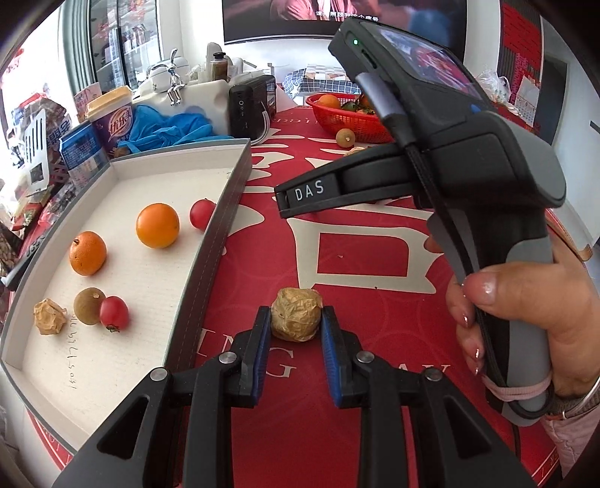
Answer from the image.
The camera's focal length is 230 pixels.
**Question:** Tell me how far into the scene the surface at x=217, y=343 sits, measured from the camera.
1: 177 millimetres
2: 118 millimetres
**Answer:** 2: 118 millimetres

**Question:** Say which is more distant from the camera: the surface at x=276, y=109 or the surface at x=307, y=59.
1: the surface at x=307, y=59
2: the surface at x=276, y=109
**Answer:** 1: the surface at x=307, y=59

**Question:** Camera-to-surface at x=231, y=210 range?
1: 343 millimetres
2: 173 millimetres
**Answer:** 2: 173 millimetres

**Question:** Distance of the surface at x=100, y=198 from the lens?
1: 83 millimetres
2: 211 millimetres
3: 133 millimetres
**Answer:** 2: 211 millimetres

**Question:** Seen from the camera, which is farther off, the surface at x=104, y=228 or the surface at x=379, y=361?
1: the surface at x=104, y=228
2: the surface at x=379, y=361
**Answer:** 1: the surface at x=104, y=228

